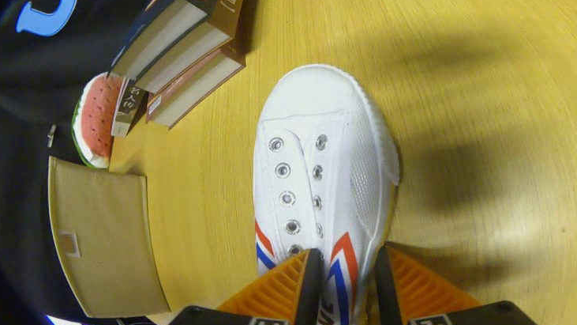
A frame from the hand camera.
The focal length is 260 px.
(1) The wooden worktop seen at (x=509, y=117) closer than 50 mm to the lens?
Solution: No
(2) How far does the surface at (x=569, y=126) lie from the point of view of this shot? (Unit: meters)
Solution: It's roughly 0.083 m from the lens.
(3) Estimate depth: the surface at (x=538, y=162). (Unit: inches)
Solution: Estimated at 3.8 in.
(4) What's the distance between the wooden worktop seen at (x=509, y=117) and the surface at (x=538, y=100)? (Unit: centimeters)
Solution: Straight line: 2.7 cm.
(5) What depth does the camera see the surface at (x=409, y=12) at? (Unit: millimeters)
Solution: Somewhere near 163 mm.
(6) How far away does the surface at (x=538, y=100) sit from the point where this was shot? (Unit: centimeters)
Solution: The camera is 9.8 cm from the surface at (x=538, y=100).
